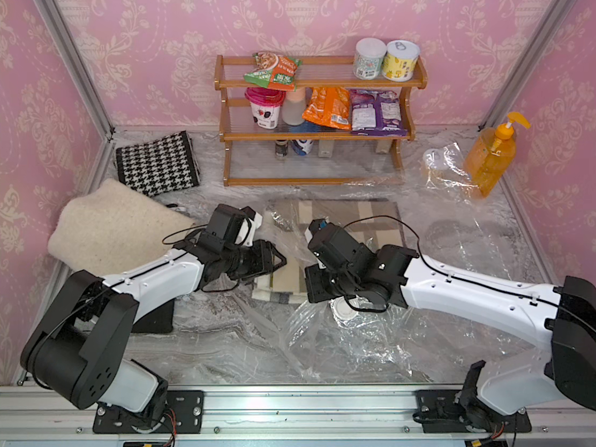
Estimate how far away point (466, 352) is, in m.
0.817
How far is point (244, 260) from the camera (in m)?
0.776
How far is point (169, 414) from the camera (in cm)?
74.7
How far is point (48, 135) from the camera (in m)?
0.964
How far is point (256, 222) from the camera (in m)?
0.857
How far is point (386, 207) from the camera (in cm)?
97.4
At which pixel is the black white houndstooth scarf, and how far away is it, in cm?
(164, 165), 108.5 cm
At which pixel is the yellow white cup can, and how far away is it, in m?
(395, 69), 0.902 m
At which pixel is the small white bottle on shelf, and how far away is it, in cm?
(294, 103), 98.0 cm
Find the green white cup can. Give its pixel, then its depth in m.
(369, 66), 0.900 m
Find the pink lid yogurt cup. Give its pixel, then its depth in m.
(265, 104), 0.962 m
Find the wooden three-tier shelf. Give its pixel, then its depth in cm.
(264, 98), 95.2 cm
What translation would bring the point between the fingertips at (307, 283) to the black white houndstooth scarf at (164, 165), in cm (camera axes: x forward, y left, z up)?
26.4, 36.8, 24.5
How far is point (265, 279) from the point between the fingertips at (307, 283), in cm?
10.8
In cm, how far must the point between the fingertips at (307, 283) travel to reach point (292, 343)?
13.4
